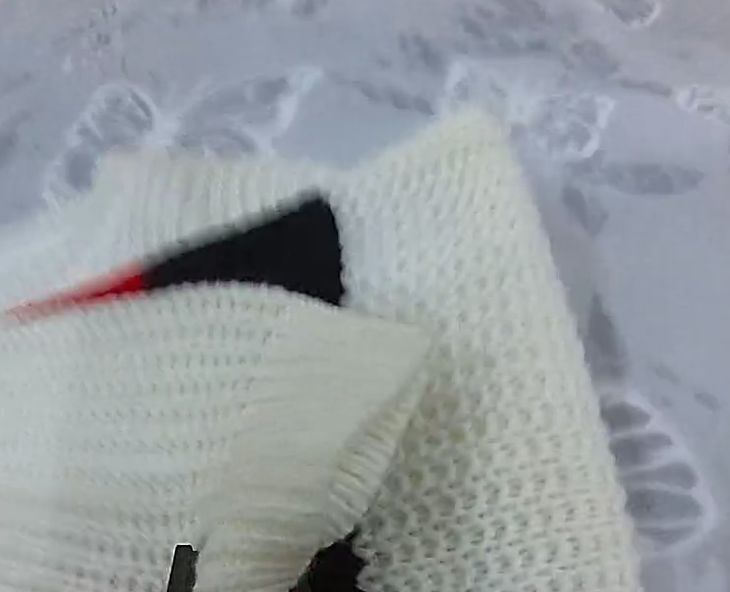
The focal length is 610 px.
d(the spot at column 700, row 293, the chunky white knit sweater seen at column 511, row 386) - 8.8 cm
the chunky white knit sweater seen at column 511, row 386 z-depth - 12.4 cm
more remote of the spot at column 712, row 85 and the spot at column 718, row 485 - The spot at column 712, row 85
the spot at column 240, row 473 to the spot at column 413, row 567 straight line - 3.8 cm
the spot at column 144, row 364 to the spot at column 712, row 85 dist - 26.9 cm
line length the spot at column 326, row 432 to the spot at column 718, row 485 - 10.1 cm
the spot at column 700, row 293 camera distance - 16.8 cm
